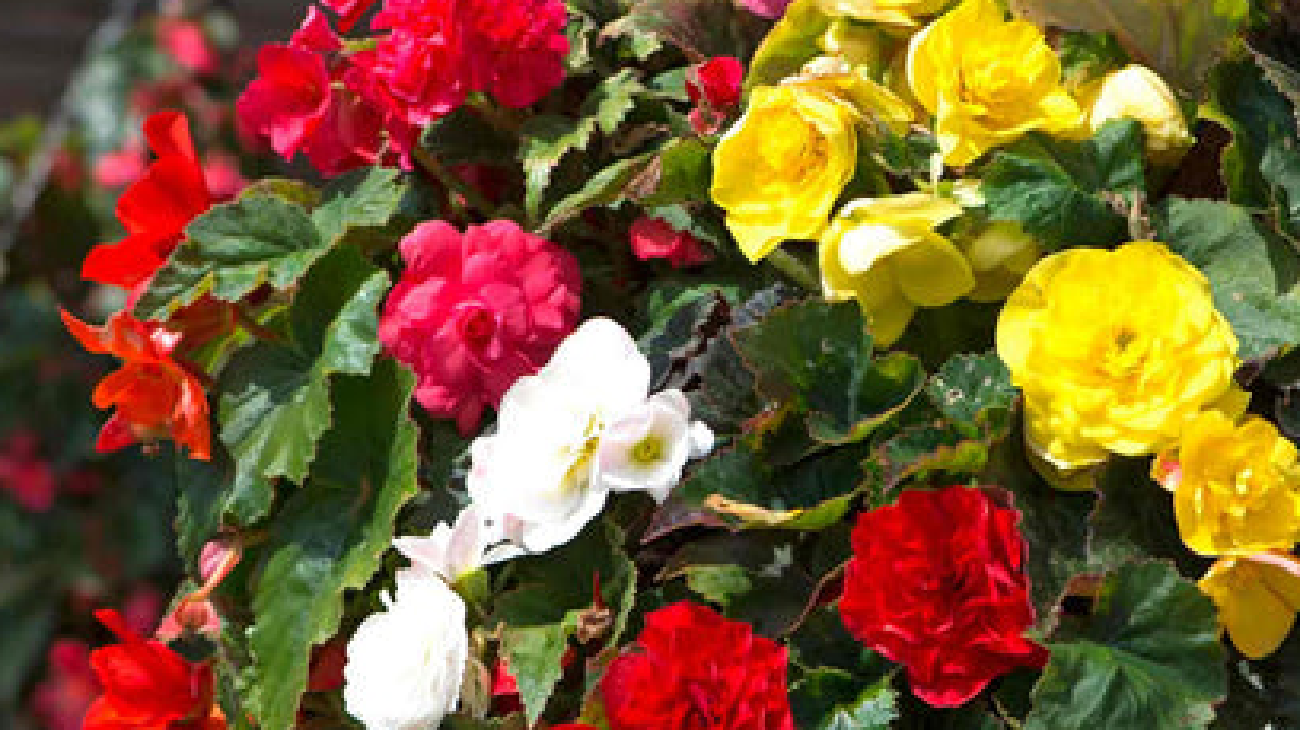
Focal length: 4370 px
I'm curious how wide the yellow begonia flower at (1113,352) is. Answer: roughly 0.07 meters
